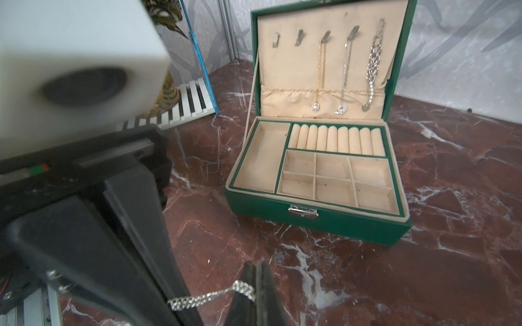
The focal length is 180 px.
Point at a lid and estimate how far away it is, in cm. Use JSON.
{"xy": [289, 80], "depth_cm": 34.4}
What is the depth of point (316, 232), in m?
0.267
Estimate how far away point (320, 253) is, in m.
0.248
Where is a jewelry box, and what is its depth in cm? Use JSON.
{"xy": [314, 175], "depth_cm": 26.1}
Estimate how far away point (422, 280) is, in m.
0.214
